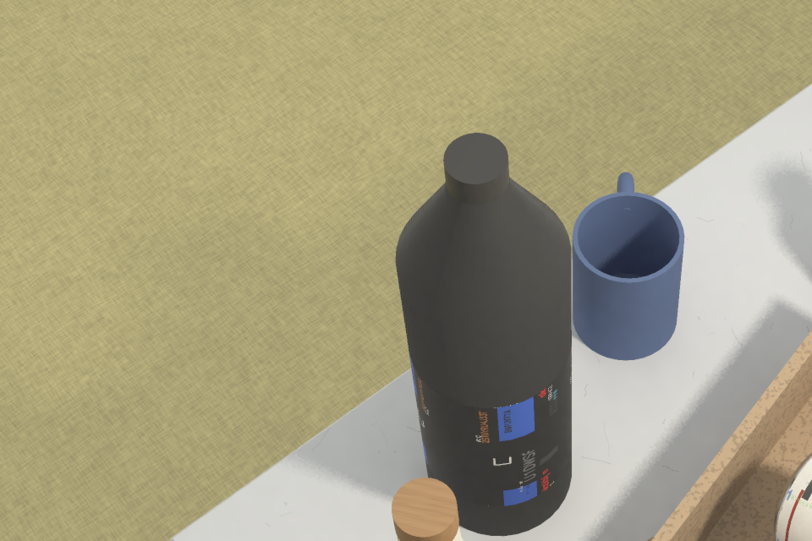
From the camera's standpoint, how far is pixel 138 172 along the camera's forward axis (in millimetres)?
1972

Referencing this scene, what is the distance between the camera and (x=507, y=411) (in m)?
0.899

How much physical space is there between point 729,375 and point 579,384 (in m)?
0.093

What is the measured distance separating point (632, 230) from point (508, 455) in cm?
20.4

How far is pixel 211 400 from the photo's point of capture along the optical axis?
5.881 ft

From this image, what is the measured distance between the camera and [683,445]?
3.435 feet

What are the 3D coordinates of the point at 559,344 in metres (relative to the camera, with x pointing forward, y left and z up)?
(0.880, -0.079, -0.038)

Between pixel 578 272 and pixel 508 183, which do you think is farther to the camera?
pixel 578 272

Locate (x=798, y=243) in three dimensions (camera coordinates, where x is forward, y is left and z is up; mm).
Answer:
(1123, -257, 18)

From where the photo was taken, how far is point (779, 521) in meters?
0.914

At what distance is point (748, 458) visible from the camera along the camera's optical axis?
3.264ft

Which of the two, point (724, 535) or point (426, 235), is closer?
point (426, 235)

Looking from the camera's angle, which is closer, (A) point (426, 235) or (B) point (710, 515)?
(A) point (426, 235)

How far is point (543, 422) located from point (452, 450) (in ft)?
0.182

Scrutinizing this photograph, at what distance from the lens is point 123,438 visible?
5.824 ft

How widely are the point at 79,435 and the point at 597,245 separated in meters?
0.858

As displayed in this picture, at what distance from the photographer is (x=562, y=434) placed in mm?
963
